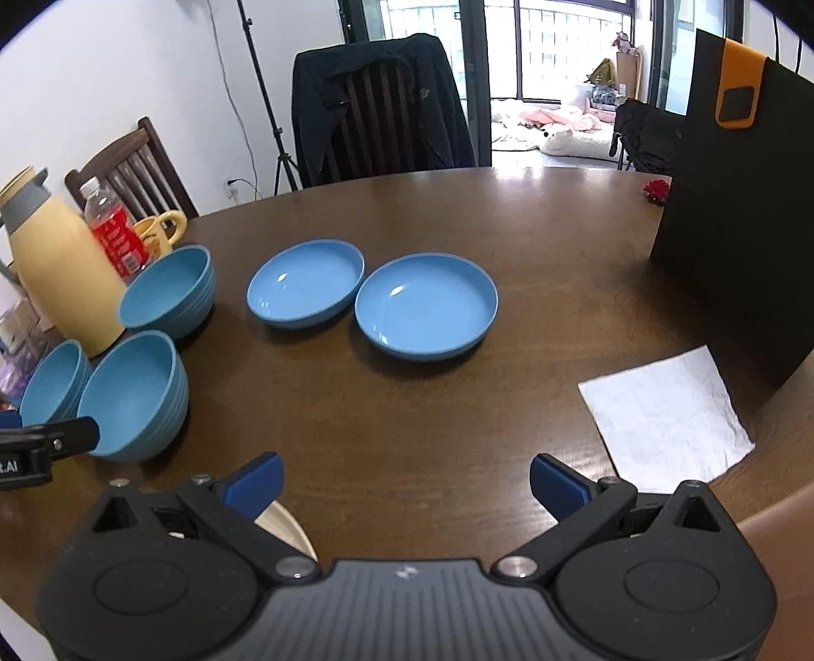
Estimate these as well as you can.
Q: If the camera were level and pointing due north, would the blue bowl at 179,285 be toward the east or west?
A: west
Q: If every pixel's y were replaced by height minus y, which side would the blue bowl at 179,285 land on, left or right?
A: left
